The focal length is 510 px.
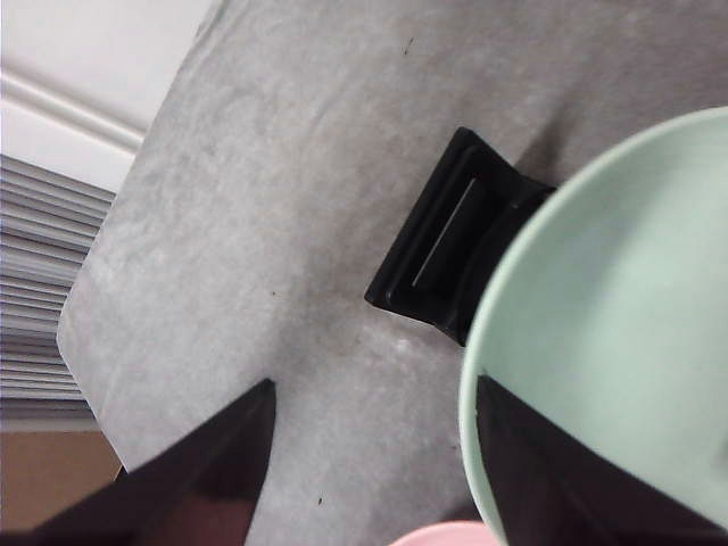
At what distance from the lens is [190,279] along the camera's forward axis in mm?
550

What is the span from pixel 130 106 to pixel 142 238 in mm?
417

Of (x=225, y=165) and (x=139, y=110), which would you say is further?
(x=139, y=110)

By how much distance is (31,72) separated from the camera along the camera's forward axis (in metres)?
0.80

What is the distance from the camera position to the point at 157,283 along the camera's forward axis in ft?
1.92

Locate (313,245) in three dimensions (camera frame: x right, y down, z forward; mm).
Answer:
(-53, -23, 453)

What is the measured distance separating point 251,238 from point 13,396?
2.968 ft

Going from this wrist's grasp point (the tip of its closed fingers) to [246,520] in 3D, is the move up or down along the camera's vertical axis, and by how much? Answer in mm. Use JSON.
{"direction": "down", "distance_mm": 21}

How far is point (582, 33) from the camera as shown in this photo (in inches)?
13.53

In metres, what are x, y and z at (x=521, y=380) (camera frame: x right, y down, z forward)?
(0.057, 0.042, 0.198)

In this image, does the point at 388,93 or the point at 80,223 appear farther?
the point at 80,223

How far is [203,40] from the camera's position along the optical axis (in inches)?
25.07

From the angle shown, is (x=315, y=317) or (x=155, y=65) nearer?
(x=315, y=317)

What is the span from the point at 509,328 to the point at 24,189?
1.02 metres

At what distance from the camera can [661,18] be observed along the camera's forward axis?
31.5cm

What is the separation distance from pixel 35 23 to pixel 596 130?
0.83 meters

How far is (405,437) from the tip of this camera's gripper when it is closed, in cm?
25.3

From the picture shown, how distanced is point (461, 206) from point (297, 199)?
21.1 centimetres

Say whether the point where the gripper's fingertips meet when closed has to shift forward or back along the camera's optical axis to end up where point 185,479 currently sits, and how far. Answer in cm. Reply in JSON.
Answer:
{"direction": "back", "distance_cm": 4.5}

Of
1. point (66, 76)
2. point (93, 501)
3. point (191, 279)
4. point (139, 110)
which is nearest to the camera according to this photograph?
point (93, 501)

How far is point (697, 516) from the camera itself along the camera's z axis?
0.227ft

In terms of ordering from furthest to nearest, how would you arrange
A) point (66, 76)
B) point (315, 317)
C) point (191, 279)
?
point (66, 76) → point (191, 279) → point (315, 317)

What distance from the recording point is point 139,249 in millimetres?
623

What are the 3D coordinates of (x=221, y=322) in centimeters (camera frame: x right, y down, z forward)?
(-14.9, 5.0, 50.5)

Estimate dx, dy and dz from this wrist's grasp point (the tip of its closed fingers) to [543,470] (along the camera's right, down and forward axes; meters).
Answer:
(0.026, 0.002, -0.041)

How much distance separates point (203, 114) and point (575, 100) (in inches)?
16.93

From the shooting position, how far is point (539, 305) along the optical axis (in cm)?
19.4
